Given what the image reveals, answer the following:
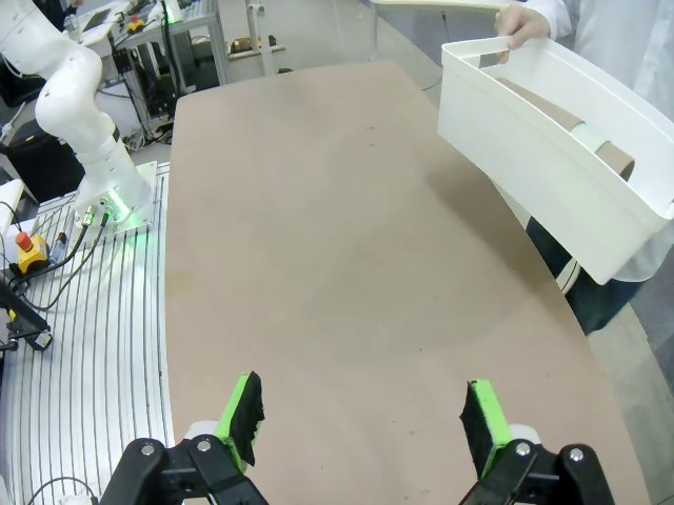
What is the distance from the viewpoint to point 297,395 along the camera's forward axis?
0.461m

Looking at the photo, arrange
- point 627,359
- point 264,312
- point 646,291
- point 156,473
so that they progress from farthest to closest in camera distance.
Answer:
point 646,291
point 627,359
point 264,312
point 156,473

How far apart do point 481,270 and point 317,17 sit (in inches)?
153.56

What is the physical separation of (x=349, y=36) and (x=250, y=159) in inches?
119.39

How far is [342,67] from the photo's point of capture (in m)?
0.942

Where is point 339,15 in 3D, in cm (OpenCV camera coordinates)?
(1.7, -263.9, 346.2)

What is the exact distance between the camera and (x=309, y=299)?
0.541m

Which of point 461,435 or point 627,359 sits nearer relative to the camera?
point 461,435

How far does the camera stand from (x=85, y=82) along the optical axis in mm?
567

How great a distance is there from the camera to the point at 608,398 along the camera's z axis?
427 mm

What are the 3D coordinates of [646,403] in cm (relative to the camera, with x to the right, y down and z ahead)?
(136.3, 62.7, 119.4)

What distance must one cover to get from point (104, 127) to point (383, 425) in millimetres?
780

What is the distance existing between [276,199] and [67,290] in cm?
55.0

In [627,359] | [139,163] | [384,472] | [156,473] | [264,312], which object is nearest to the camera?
[156,473]

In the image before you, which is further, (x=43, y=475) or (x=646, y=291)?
(x=646, y=291)

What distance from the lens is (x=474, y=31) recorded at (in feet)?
8.403

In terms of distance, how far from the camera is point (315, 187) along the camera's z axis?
670mm

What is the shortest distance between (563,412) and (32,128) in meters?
2.702

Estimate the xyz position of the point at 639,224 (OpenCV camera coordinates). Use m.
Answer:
(0.323, -0.040, 0.314)

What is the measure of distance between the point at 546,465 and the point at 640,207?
36.2 centimetres

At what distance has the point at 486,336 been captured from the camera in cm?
49.8

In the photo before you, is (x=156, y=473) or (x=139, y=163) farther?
(x=139, y=163)

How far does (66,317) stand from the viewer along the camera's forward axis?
684mm
